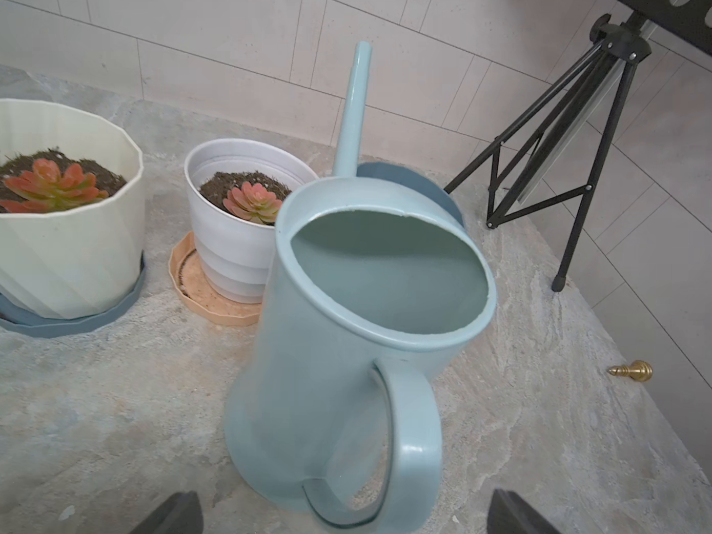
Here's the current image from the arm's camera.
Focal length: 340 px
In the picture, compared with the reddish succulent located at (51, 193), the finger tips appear lower.
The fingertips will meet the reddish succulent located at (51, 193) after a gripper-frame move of 22 centimeters left, 4 centimeters up and 20 centimeters forward.
